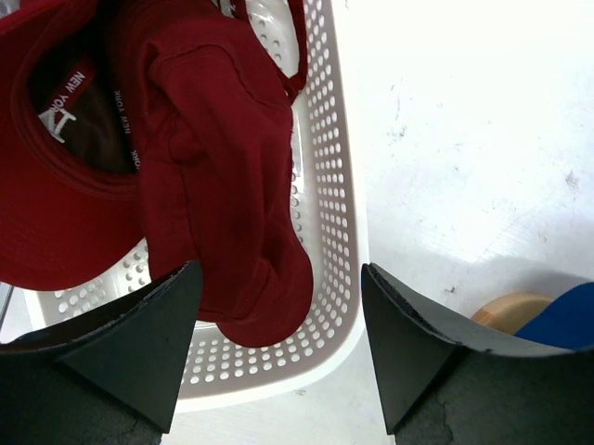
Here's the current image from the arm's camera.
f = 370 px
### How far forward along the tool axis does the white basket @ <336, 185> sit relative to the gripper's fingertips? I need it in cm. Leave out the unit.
12.8

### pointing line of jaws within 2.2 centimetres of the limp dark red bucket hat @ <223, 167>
No.

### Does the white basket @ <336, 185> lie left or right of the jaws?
right

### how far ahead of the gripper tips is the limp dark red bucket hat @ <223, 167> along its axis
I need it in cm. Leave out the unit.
6.1

